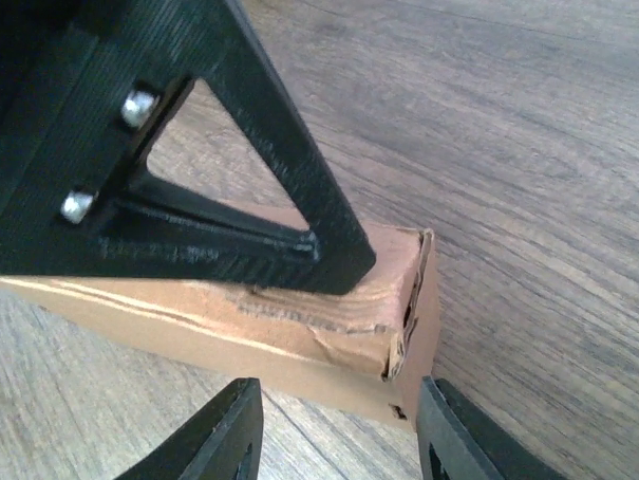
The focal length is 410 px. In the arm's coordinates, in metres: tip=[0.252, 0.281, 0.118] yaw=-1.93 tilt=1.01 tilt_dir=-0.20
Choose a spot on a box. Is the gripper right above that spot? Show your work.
Box: at (354, 353)
Going straight down, the gripper lands at: (394, 452)
Offset right in the picture ≈ 0.003 m
Offset up in the picture ≈ 0.012 m
Picture right, in the arm's axes = (cos(yaw), sin(yaw)) = (cos(-1.93), sin(-1.93)) = (-0.352, -0.936)
Picture up, in the arm's axes = (-sin(yaw), cos(yaw)) = (0.936, -0.352)
Move = offset right * picture right + offset up * picture up = 0.003 * (-0.352, -0.936) + 0.012 * (0.936, -0.352) = (0.010, -0.007) m
New position = tip + move = (0.252, 0.281) + (0.010, -0.007) = (0.262, 0.274) m
Distance to move = sqrt(0.010^2 + (-0.007)^2) = 0.012 m
Lined up (within 0.02 m)? 0.012 < 0.02, so yes
